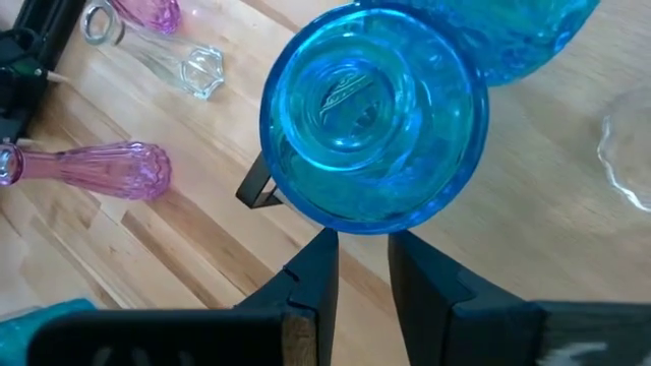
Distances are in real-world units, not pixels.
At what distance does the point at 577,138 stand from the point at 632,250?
0.174ft

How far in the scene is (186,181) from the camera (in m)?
0.389

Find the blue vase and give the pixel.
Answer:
(371, 116)

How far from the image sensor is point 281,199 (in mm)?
192

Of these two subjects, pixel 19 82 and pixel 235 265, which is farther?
pixel 19 82

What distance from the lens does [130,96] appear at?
41.6 cm

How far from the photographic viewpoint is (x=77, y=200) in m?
0.442

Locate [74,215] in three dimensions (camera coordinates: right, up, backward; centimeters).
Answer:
(-35.0, -4.4, -44.3)

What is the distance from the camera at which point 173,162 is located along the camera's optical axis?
1.293 ft

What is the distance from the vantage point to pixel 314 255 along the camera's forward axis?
0.081 meters

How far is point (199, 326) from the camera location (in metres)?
0.034

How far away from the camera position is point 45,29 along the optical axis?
438 millimetres

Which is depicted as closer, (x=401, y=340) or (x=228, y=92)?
(x=401, y=340)

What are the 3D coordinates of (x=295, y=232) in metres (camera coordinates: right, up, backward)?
(-0.038, -0.052, -0.347)

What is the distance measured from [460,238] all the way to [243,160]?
26.6cm

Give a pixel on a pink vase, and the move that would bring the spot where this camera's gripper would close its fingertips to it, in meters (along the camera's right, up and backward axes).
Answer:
[92, 167], offset (-0.248, 0.034, -0.213)

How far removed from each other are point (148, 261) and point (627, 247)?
0.448 m

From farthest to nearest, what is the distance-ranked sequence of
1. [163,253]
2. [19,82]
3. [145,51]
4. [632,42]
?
[19,82] → [163,253] → [145,51] → [632,42]

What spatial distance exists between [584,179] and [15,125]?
0.633 meters
